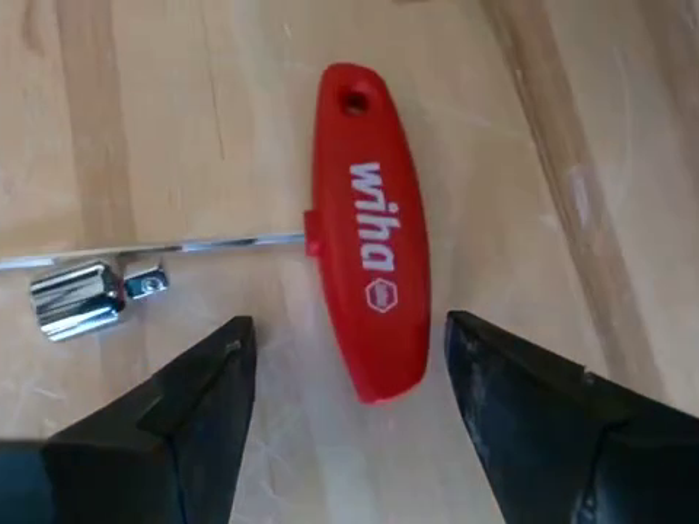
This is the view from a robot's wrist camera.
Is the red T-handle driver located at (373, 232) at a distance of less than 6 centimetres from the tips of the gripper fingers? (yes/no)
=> yes
